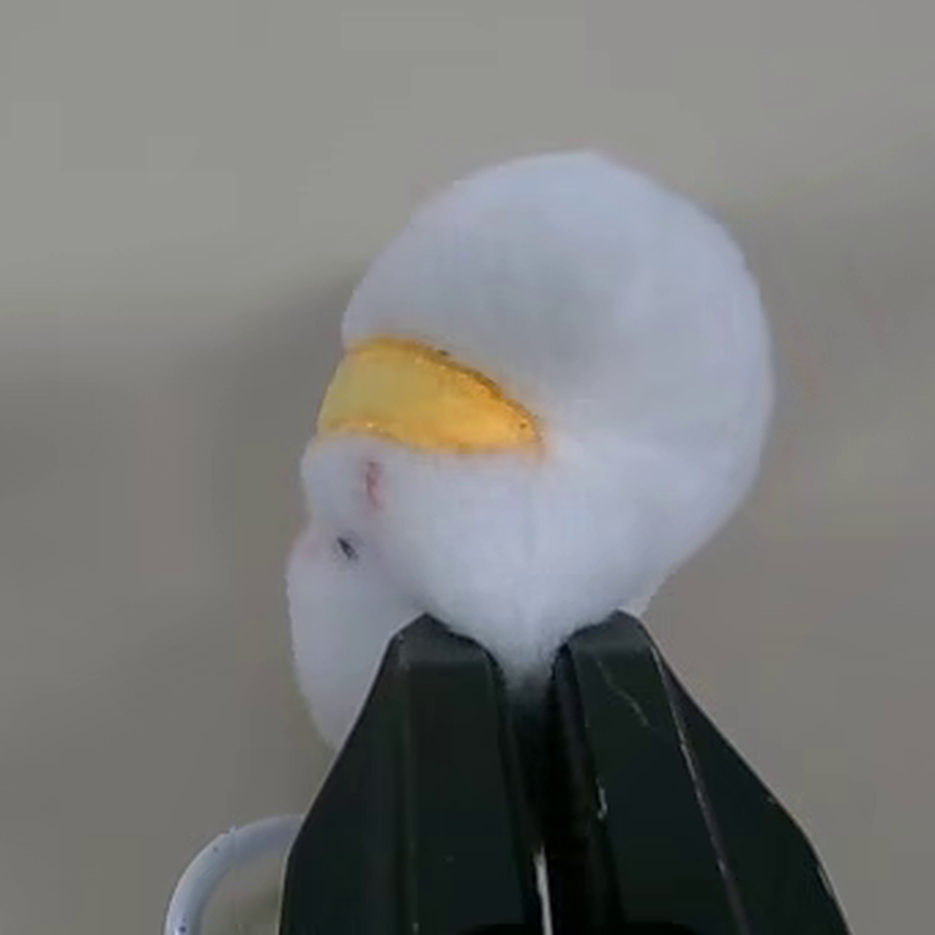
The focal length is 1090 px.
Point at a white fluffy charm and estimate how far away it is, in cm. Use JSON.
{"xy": [561, 378], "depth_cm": 8.6}
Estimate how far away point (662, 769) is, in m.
0.070
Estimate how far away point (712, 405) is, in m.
0.088
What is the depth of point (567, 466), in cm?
8.6
